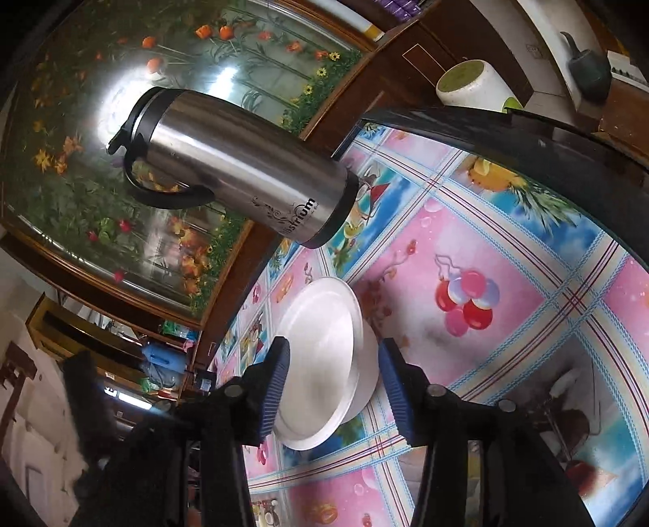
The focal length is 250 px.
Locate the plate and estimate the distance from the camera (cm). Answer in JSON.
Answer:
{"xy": [321, 357], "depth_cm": 21.2}

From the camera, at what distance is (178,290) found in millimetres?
1340

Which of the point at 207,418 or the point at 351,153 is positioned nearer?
the point at 207,418

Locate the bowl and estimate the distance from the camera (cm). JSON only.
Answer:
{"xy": [367, 373], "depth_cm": 14.7}

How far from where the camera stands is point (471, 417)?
2.57 inches

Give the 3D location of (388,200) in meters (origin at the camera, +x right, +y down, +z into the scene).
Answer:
(0.058, -0.080, 0.241)

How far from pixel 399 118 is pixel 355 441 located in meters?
0.362

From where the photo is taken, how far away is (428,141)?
0.216 metres

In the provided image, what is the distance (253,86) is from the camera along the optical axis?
83.2 centimetres

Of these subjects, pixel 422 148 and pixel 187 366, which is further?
pixel 187 366

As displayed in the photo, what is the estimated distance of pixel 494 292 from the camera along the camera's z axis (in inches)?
4.71

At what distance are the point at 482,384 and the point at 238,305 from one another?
0.561 meters

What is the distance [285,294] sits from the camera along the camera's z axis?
0.368 meters

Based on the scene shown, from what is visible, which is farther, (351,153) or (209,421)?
(351,153)

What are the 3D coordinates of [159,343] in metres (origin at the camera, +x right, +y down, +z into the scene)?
(-1.279, 0.485, 1.499)

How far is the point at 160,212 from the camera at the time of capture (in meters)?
1.023

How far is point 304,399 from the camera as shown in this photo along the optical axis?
196 mm

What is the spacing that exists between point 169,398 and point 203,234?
1.592 metres

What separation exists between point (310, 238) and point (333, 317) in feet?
0.458
